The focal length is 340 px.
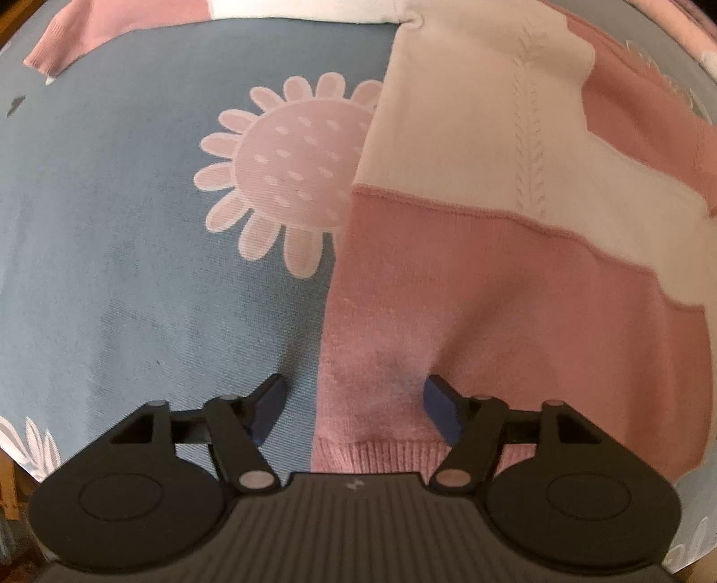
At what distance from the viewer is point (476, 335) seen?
0.511 ft

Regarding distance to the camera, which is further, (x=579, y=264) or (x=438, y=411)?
(x=579, y=264)

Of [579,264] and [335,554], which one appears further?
[579,264]

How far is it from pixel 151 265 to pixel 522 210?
8.34 inches

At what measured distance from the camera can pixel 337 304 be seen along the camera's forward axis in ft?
0.502

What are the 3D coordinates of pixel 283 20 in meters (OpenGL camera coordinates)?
(-0.060, 0.238, -0.203)

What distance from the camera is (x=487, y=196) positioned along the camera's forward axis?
166 millimetres

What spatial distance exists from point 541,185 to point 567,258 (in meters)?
0.047

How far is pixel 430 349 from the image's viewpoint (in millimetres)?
153

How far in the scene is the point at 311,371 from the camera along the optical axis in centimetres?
15.9

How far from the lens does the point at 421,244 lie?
0.525 feet

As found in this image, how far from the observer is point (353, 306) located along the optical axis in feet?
0.504

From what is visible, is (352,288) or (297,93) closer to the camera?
(352,288)

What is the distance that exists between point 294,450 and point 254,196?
0.135 metres

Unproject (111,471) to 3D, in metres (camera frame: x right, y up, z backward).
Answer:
(-0.053, -0.036, -0.051)

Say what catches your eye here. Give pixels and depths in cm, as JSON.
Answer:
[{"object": "blue printed bedsheet", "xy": [134, 268], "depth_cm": 16.4}]

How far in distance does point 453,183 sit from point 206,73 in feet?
0.649

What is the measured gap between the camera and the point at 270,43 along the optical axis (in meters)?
0.197
